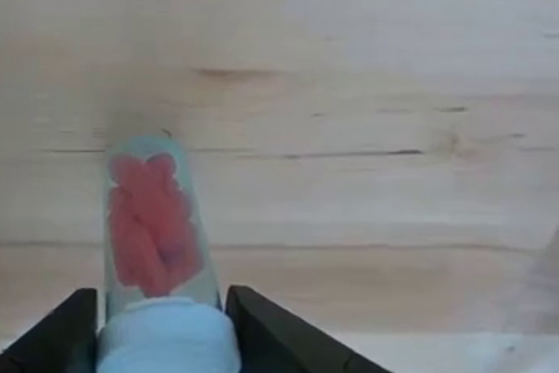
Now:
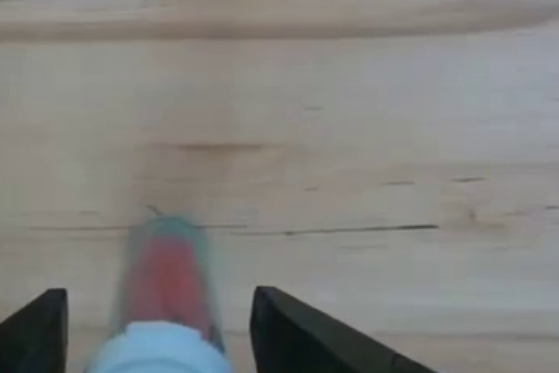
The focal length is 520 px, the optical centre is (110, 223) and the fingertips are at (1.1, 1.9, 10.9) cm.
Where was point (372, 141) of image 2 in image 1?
[373, 72]
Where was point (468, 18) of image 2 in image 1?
out of view
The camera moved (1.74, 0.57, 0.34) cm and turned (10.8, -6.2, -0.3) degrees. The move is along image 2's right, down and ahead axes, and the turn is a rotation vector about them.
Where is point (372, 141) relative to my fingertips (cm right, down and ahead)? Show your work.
Same point in image 1: (373, 72)
Lens distortion: small
Without the rotation = (373, 72) rotated by (-10.8, 6.2, 0.3) degrees = (437, 169)
Disparity in x = 437 - 372 = 65 px
Pixels from centre = 437 - 110 = 327 px
Depth = (focal length * move right - pixels from centre * move ahead) / disparity = (520 * 1.74 - 327 * 0.34) / 65 = (904.8 - 111.18) / 65 = 793.62 / 65 = 12.2 cm
Right of the camera = (x - centre x) * depth / focal length = (372 - 110) * 12.2 / 520 = 6.1 cm
Down from the camera = (y - centre y) * depth / focal length = (141 - 223) * 12.2 / 520 = -1.9 cm
Offset = (right, down, depth) - fingertips = (6.1, -1.9, 12.2) - (1.1, 1.9, 10.9) = (5.0, -3.8, 1.3) cm
Between the fingers? no
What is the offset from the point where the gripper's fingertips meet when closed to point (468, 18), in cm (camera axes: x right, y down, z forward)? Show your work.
Same point in image 1: out of view, so can't triangulate
Estimated depth ~ 10.9 cm
Right of the camera = (x - centre x) * depth / focal length = (468 - 110) * 10.9 / 520 = 7.5 cm
Down from the camera = (y - centre y) * depth / focal length = (18 - 223) * 10.9 / 520 = -4.3 cm
Offset = (right, down, depth) - fingertips = (7.5, -4.3, 10.9) - (1.1, 1.9, 10.9) = (6.4, -6.2, 0.0) cm
Between the fingers? no
